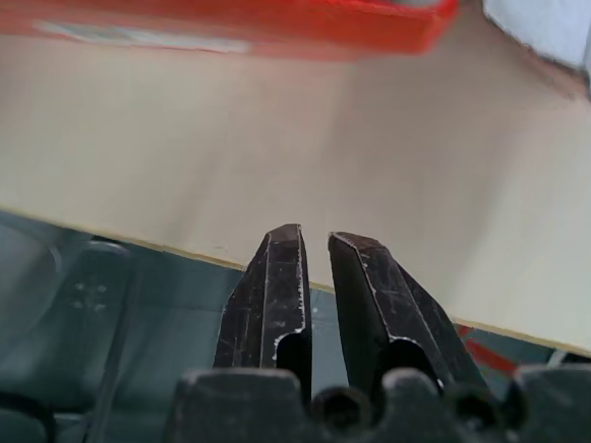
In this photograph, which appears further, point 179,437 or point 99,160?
point 99,160

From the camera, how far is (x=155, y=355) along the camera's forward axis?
2.751 feet

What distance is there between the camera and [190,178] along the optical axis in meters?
0.181

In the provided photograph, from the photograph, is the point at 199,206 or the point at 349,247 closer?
the point at 349,247

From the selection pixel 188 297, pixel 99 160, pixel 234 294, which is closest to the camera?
pixel 234 294

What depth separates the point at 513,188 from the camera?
207 mm

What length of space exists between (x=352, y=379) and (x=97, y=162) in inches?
5.87

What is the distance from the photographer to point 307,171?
7.46 inches

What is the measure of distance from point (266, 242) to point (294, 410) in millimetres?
41

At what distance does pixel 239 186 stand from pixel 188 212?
26 mm

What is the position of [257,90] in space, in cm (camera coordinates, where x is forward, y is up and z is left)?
(17.9, 5.8, 1.7)

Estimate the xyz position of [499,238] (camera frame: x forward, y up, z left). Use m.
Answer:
(0.207, -0.009, -0.105)

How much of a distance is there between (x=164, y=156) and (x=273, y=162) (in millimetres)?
49

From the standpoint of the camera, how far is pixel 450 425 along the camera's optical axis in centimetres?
5.1

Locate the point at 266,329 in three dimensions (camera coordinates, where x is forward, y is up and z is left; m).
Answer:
(0.062, -0.017, 0.004)

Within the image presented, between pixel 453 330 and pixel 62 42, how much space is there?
7.02 inches

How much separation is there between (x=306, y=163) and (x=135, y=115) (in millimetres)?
79

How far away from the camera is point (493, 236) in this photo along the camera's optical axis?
207 mm

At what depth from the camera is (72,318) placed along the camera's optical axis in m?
0.788

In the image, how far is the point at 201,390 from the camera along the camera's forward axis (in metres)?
0.053

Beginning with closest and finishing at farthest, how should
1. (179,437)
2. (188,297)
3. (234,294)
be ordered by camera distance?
(179,437), (234,294), (188,297)

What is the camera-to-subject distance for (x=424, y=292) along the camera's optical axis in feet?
0.245
